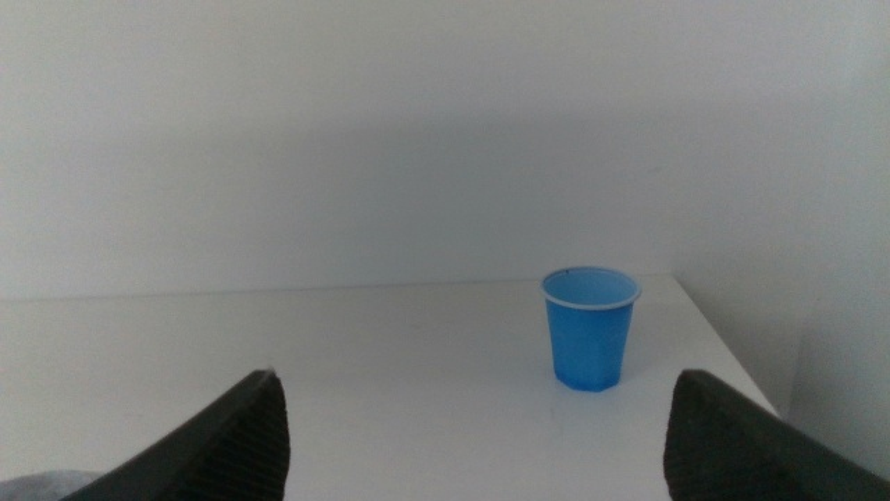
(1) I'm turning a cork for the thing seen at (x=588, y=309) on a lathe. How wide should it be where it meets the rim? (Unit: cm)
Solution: 5.7
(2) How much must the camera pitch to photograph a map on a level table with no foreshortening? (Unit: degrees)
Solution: 70
